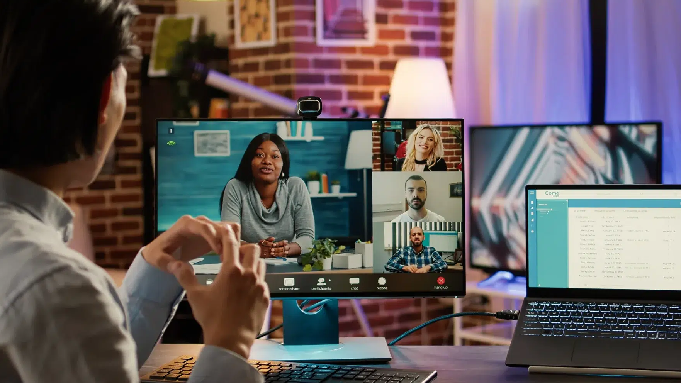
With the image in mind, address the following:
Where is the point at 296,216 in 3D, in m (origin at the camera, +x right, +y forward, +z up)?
(-0.08, 1.55, -0.05)

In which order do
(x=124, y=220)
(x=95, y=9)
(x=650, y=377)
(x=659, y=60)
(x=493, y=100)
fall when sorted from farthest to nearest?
(x=124, y=220) > (x=493, y=100) > (x=659, y=60) > (x=650, y=377) > (x=95, y=9)

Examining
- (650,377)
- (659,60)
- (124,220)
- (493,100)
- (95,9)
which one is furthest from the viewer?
(124,220)

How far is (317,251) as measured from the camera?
1.56 meters

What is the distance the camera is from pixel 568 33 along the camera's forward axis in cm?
343

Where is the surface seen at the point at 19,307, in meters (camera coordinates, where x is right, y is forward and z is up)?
(-0.29, 0.72, -0.10)

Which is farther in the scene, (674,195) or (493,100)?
(493,100)

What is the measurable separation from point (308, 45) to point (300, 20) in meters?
0.12

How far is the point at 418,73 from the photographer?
3479 millimetres

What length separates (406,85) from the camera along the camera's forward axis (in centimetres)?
348

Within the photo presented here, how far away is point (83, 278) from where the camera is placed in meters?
0.76

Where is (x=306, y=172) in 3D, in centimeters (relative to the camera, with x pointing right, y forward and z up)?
(-7, 156, 4)

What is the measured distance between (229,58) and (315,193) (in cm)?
297

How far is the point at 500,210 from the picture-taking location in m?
3.26

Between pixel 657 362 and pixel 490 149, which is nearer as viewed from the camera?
pixel 657 362

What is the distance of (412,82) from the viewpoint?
347 cm

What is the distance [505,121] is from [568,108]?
0.32 metres

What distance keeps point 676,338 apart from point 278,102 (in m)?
2.54

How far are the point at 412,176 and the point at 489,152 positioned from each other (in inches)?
69.3

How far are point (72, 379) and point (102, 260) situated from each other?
4322 mm

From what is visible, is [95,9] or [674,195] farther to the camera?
[674,195]

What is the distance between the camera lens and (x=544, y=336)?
4.83 feet

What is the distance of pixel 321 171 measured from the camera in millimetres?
1558
